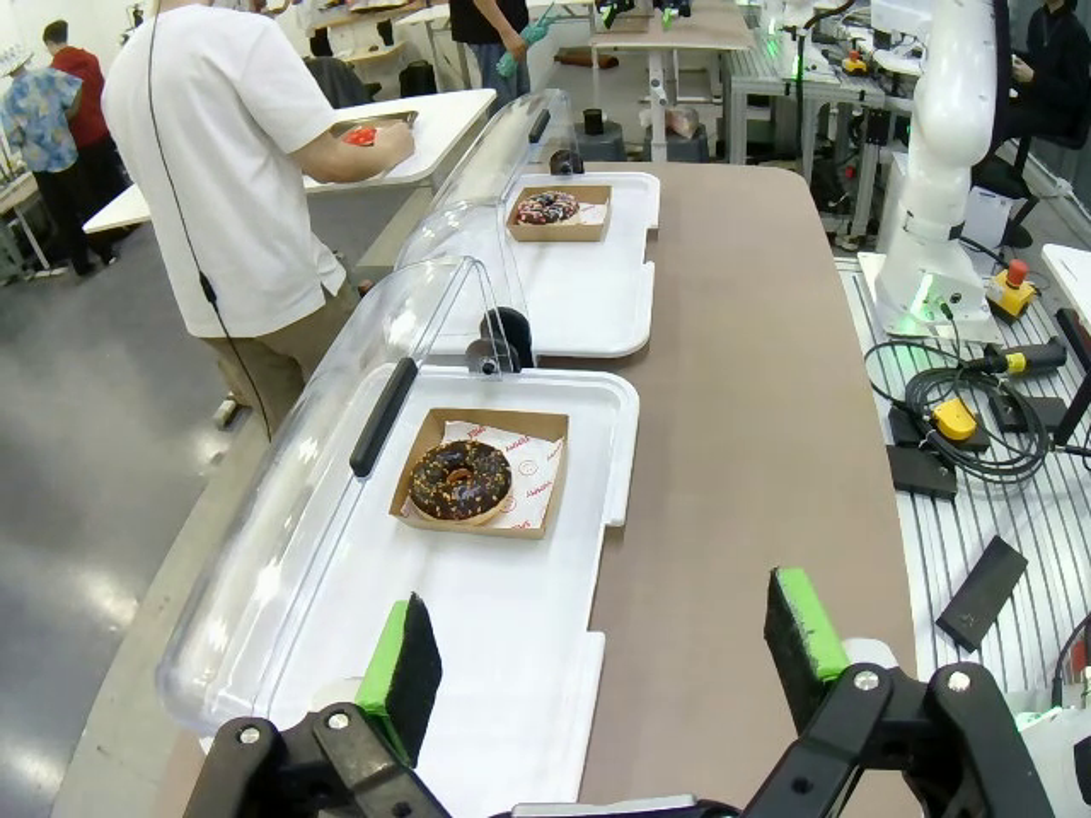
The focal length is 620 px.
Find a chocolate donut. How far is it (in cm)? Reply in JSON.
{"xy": [461, 484], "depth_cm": 54.5}
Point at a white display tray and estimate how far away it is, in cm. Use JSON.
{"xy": [508, 600], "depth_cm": 48.0}
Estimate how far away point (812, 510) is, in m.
0.517
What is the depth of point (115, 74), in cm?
67.1
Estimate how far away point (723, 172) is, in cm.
98.6
